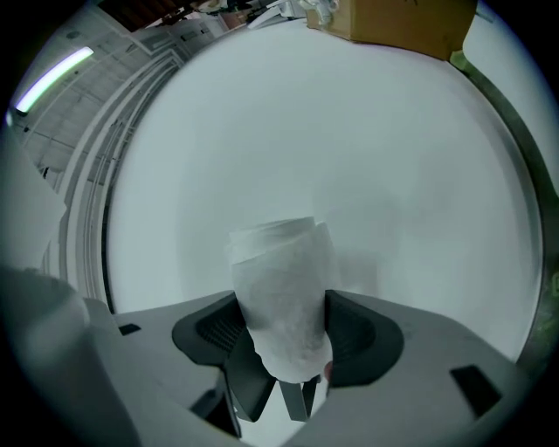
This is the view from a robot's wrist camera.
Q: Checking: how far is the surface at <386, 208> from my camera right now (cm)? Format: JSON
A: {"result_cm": 15.6}
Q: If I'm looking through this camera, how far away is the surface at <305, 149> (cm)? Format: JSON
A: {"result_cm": 19.9}
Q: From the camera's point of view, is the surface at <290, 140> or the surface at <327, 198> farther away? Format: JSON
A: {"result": "surface at <290, 140>"}
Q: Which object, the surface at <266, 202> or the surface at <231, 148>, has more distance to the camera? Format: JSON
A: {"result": "surface at <231, 148>"}
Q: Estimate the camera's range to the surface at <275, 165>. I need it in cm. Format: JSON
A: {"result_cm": 20.8}
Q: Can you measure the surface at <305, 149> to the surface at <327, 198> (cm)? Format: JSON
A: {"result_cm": 9.2}
